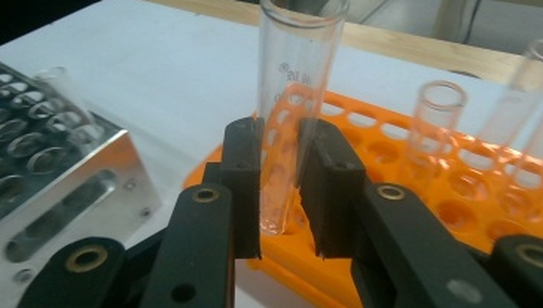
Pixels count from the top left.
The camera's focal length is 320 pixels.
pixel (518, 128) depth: 15.9 cm.
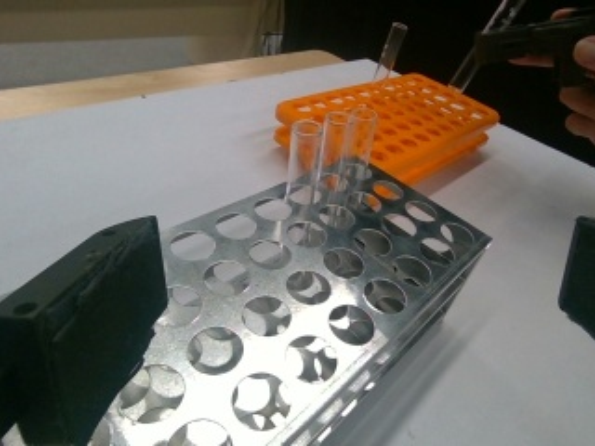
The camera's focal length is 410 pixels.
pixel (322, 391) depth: 13.5 cm.
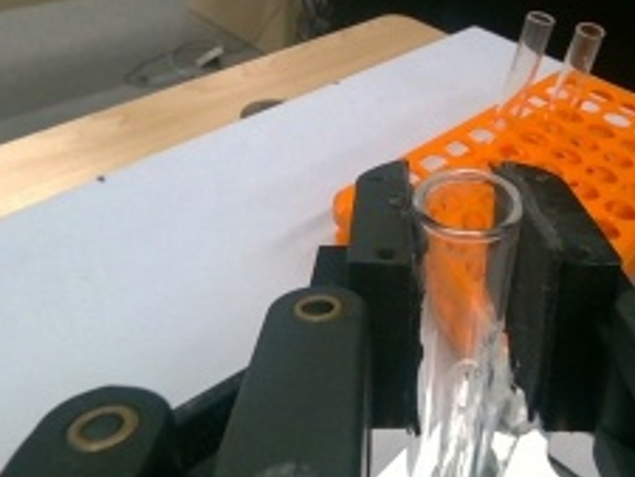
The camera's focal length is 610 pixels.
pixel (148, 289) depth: 31.8 cm.
